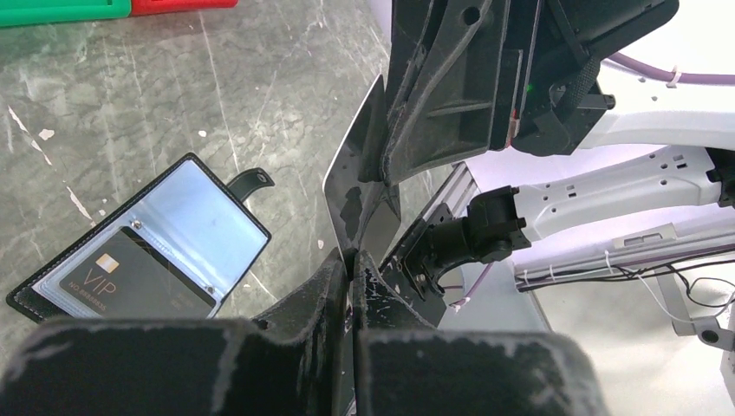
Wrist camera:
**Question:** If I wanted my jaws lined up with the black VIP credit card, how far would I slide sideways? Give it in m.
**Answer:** left: 0.153

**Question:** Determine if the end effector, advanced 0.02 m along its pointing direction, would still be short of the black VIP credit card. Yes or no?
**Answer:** Yes.

